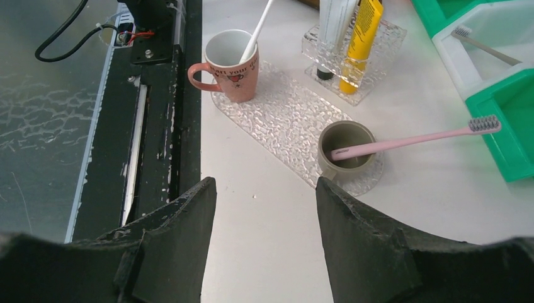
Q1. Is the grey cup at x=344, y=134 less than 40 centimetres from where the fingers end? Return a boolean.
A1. true

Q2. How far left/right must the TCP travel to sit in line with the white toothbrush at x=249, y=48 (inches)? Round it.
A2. 1 inch to the left

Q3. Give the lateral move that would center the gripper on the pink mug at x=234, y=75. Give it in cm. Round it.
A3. 4 centimetres to the left

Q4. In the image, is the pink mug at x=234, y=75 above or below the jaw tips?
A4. above

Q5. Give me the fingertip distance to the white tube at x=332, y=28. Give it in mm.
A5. 270 millimetres

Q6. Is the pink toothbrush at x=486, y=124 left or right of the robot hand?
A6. right

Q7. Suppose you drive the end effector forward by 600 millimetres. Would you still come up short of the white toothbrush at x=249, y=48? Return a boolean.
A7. false

